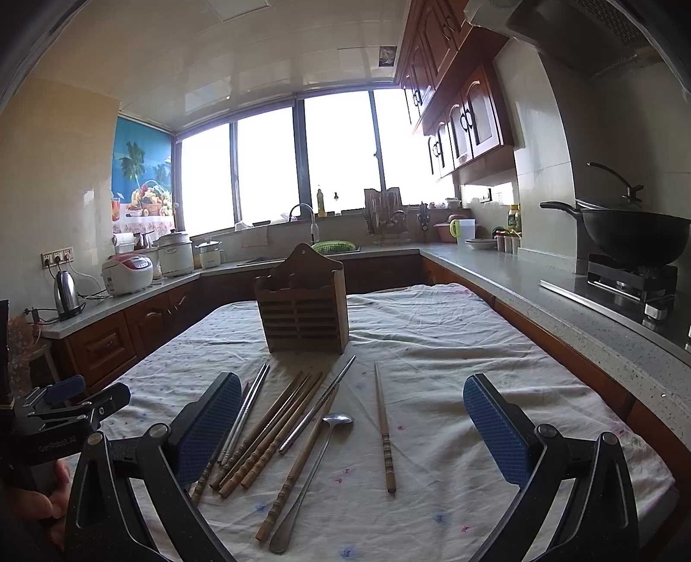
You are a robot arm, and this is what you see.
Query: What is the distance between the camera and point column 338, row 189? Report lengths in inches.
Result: 82.8 inches
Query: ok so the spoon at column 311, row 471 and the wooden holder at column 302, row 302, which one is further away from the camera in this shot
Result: The wooden holder
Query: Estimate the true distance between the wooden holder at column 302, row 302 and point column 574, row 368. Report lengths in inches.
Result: 17.4 inches
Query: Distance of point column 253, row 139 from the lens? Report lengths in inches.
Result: 79.9 inches
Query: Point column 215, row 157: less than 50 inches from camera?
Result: Nope
